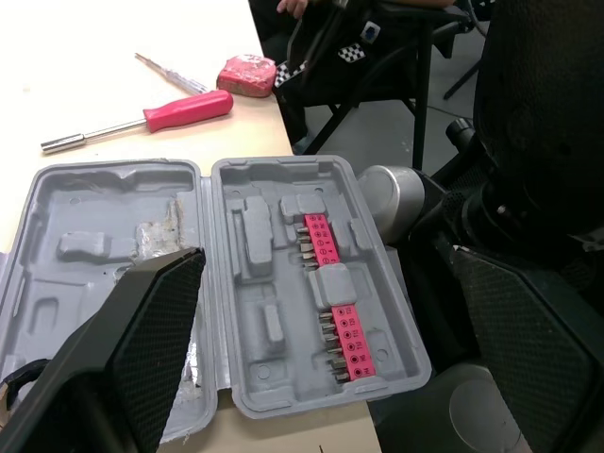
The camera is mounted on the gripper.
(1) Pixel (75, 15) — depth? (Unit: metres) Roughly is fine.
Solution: 0.47
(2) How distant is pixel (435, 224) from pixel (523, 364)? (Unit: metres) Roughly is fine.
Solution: 0.29
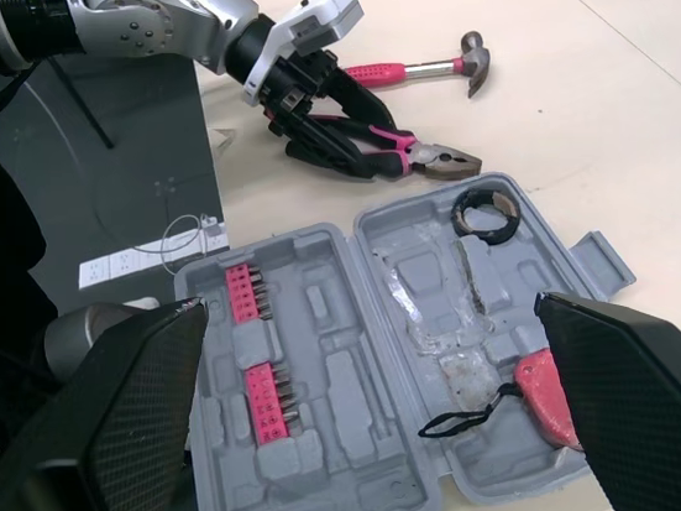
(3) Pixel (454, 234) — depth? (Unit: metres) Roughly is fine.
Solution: 0.34
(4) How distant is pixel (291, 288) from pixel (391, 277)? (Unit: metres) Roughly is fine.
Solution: 0.07
